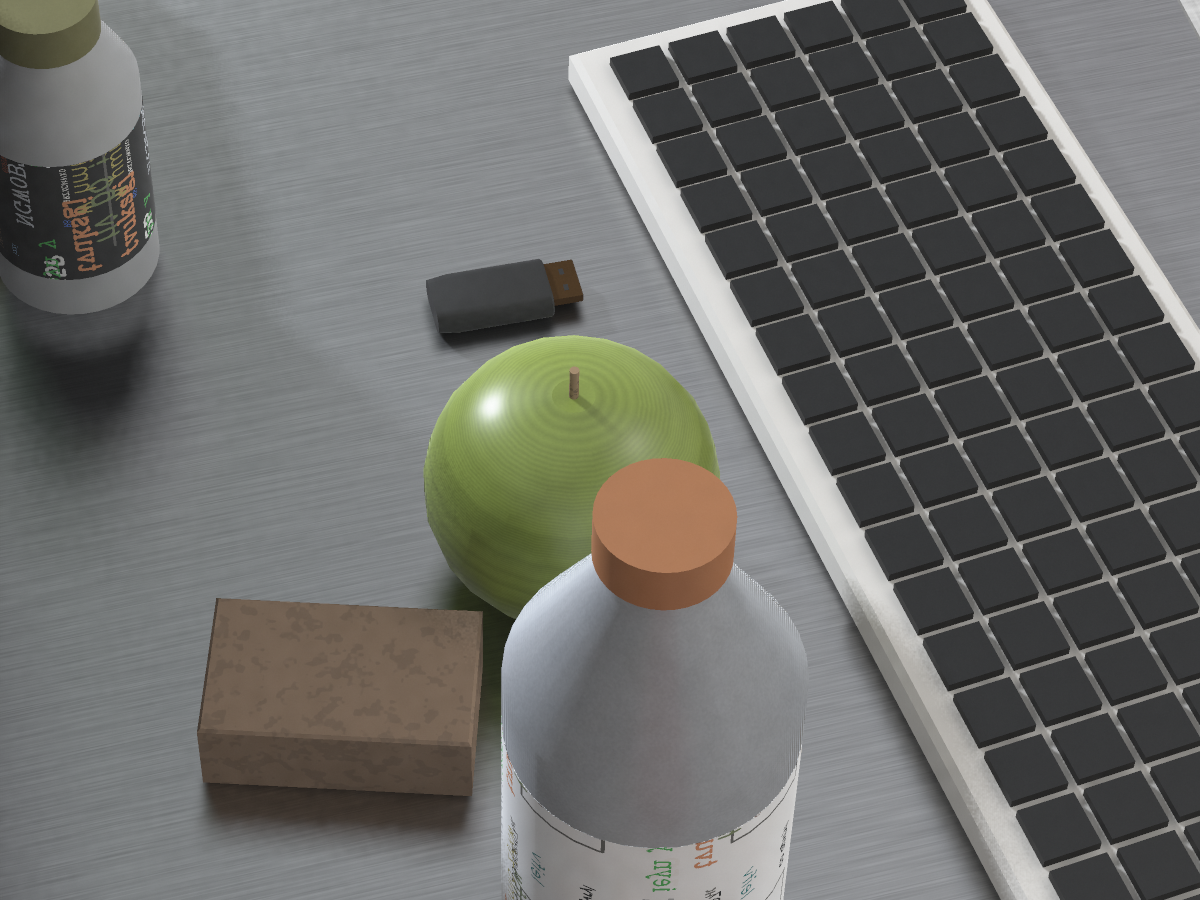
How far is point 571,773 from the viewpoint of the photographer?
0.735 meters

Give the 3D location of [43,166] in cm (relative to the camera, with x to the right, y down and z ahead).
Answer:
(-15.2, -7.8, 93.7)

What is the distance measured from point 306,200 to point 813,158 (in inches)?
5.92

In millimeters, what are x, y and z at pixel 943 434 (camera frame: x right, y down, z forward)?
(94, -4, 943)

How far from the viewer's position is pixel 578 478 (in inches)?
34.16

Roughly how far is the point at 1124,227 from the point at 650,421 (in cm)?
19.2

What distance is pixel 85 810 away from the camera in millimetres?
881

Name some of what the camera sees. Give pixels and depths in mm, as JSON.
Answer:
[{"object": "bottle", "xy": [652, 709], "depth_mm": 725}, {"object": "plug", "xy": [501, 294], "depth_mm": 983}]

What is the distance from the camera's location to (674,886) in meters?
0.760

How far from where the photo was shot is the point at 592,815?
742 millimetres

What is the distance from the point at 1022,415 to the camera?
0.949 metres

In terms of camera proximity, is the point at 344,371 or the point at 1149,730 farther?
the point at 344,371

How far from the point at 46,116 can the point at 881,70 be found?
25.9cm

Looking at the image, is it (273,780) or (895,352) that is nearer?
(273,780)

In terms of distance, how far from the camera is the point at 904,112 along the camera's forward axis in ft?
3.359

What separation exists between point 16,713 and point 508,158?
238mm

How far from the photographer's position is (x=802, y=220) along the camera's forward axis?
3.253 ft
